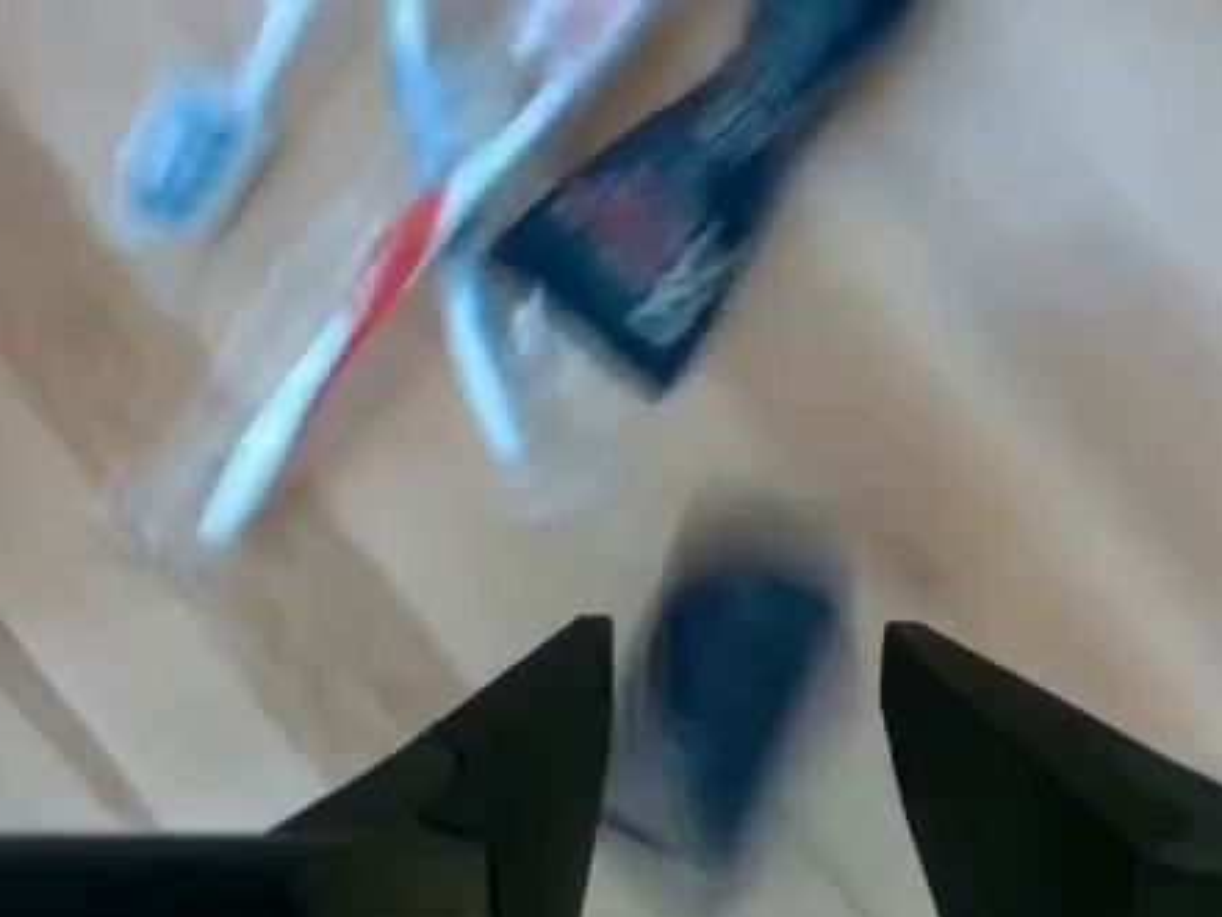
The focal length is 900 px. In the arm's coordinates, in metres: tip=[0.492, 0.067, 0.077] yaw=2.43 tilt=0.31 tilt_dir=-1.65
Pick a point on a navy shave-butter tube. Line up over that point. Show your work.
Navy shave-butter tube: pixel (635, 239)
Going straight down, the gripper lands at: (790, 544)
Offset right in the picture: about -0.030 m
Offset up in the picture: about 0.062 m
Picture right, in the arm's axes = (cos(yaw), sin(yaw)) = (cos(2.43), sin(2.43)) = (-0.757, 0.653)
Picture up, in the arm's axes = (-sin(yaw), cos(yaw)) = (-0.653, -0.757)
Move = offset right * picture right + offset up * picture up = -0.030 * (-0.757, 0.653) + 0.062 * (-0.653, -0.757) = (-0.018, -0.067) m
Goal = tip + move = (0.492, 0.067) + (-0.018, -0.067) = (0.474, 0.000) m
Length of the move = sqrt((-0.018)^2 + (-0.067)^2) = 0.069 m
Lined up before the move (within 0.02 m)? 0.069 >= 0.02, so no
